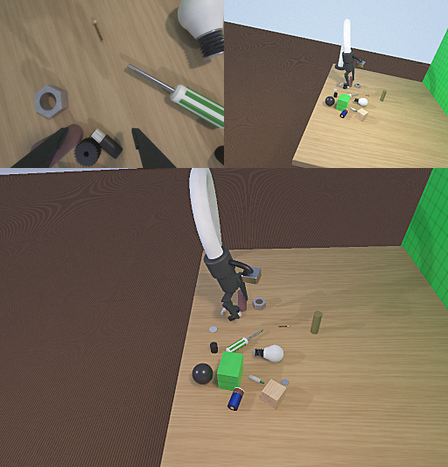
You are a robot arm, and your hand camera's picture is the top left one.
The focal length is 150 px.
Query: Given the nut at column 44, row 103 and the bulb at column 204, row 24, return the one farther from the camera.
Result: the nut
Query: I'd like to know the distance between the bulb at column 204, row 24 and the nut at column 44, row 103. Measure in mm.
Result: approx. 218 mm
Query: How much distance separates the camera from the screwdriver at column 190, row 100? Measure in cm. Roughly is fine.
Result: approx. 16 cm
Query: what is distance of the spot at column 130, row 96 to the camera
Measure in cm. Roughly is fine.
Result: approx. 20 cm
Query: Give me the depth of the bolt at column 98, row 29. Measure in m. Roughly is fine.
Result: approx. 0.20 m
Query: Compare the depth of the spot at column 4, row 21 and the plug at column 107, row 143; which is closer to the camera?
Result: the plug at column 107, row 143
